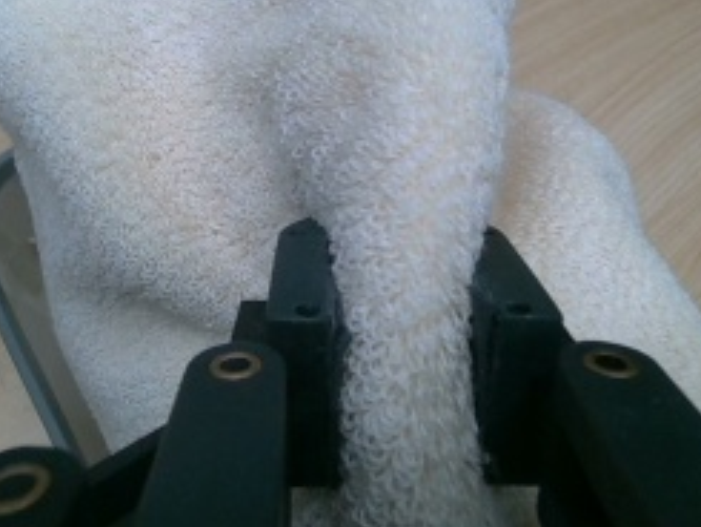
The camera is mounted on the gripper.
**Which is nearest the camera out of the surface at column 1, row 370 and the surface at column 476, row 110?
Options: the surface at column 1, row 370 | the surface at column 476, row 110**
the surface at column 476, row 110

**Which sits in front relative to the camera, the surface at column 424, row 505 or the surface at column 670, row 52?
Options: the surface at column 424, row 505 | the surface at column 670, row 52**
the surface at column 424, row 505

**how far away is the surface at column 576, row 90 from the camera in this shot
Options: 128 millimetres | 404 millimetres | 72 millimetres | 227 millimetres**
404 millimetres

